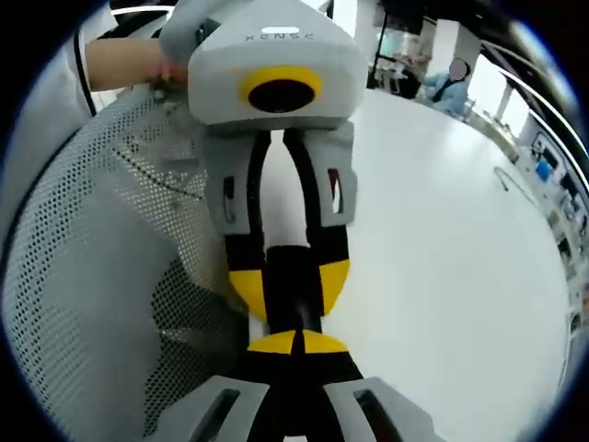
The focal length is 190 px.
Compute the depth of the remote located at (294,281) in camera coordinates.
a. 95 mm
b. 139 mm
b. 139 mm

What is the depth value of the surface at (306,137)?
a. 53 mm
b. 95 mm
b. 95 mm

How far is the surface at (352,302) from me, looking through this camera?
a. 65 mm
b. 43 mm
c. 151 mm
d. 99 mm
c. 151 mm

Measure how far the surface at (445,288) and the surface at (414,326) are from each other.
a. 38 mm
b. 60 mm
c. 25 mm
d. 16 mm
b. 60 mm

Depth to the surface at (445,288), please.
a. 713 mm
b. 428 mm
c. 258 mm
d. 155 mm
d. 155 mm

